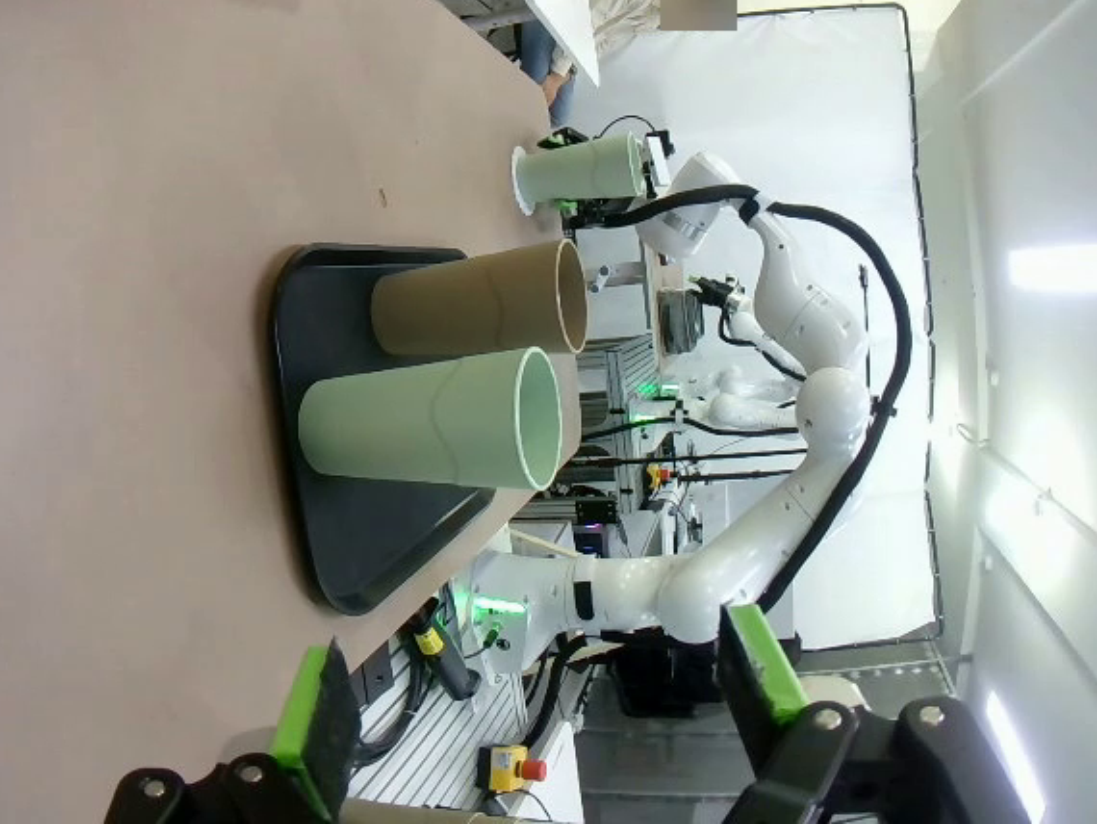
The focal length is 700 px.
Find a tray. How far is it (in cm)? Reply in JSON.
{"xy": [368, 534], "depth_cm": 52.3}
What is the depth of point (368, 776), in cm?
73.6
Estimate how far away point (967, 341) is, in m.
3.50
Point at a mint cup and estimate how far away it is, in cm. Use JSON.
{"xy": [474, 420], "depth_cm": 38.4}
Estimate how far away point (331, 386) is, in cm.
44.1
